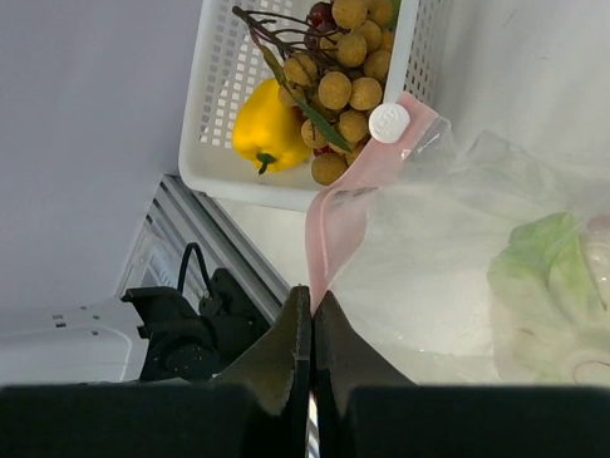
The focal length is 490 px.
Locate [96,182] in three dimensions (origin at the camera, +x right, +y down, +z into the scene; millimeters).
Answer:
(-289, -64, 688)

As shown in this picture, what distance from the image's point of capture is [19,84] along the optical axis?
565 millimetres

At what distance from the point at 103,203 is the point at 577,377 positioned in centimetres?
64.7

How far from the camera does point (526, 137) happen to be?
1.180 ft

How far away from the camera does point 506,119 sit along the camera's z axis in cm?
37.2

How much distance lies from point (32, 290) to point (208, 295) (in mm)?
306

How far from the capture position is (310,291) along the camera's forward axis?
13.8 centimetres

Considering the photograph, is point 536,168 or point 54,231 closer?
point 536,168

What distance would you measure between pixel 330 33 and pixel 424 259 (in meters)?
0.202

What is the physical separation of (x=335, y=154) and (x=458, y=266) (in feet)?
0.438

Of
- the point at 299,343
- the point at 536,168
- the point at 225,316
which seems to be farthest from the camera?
the point at 225,316

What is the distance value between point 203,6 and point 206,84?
0.078 meters

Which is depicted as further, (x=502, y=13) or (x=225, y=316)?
(x=225, y=316)

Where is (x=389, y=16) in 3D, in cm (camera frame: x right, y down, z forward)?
(6.8, -17.0, 39.2)

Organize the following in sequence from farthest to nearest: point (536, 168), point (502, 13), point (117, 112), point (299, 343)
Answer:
1. point (117, 112)
2. point (502, 13)
3. point (536, 168)
4. point (299, 343)

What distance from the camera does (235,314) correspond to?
55.9 cm

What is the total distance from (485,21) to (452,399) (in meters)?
0.424

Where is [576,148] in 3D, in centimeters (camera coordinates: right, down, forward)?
(18.9, -5.6, 33.4)

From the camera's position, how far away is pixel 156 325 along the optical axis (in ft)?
1.445

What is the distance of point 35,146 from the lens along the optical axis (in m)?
0.613

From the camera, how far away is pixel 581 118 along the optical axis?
1.094 ft

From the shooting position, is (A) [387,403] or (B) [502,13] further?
(B) [502,13]

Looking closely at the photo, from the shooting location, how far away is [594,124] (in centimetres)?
32.7
